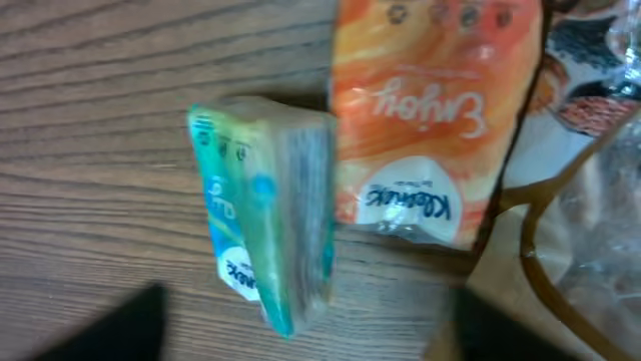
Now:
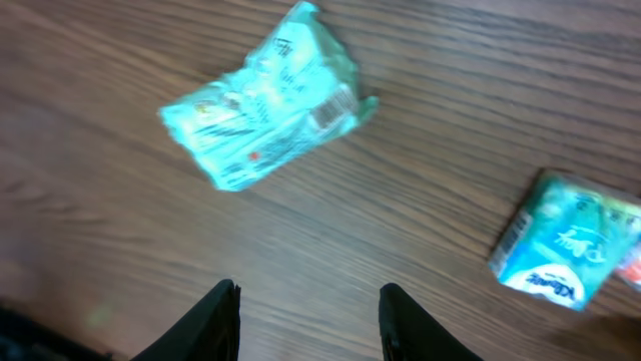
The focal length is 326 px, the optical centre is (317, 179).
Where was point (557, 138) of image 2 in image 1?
[187, 61]
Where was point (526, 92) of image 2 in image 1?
[111, 20]
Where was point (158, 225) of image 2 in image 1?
out of view
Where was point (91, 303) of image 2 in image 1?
out of view
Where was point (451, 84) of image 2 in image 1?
[37, 54]
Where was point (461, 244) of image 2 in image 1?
[199, 249]
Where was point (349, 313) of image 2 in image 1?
out of view
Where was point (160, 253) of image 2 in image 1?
out of view
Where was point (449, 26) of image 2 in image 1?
out of view
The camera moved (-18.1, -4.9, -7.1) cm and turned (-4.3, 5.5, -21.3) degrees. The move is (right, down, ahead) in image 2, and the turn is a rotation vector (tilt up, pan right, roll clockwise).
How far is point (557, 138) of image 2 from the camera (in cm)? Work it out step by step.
Match in image 1: (187, 61)
Lens distortion: small
Corrected for the turn = (187, 61) rotated by (4.3, -5.5, 21.3) degrees = (206, -21)
Disparity in x = 206 - 557 = -351 px
Pixels from centre = 206 - 317 = -111 px
Depth = (focal length · move right - pixels from centre · move ahead) / disparity = (326 · (-18.1) - (-111) · (-7.1)) / (-351) = (-5900.6 - 788.1) / (-351) = -6688.7 / (-351) = 19.1 cm
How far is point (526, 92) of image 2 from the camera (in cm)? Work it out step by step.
Match in image 1: (111, 20)
Lens distortion: small
Corrected for the turn = (111, 20) rotated by (4.3, -5.5, 21.3) degrees = (140, -101)
Disparity in x = 140 - 526 = -386 px
Pixels from centre = 140 - 317 = -177 px
Depth = (focal length · move right - pixels from centre · move ahead) / disparity = (326 · (-18.1) - (-177) · (-7.1)) / (-386) = (-5900.6 - 1256.7) / (-386) = -7157.3 / (-386) = 18.5 cm
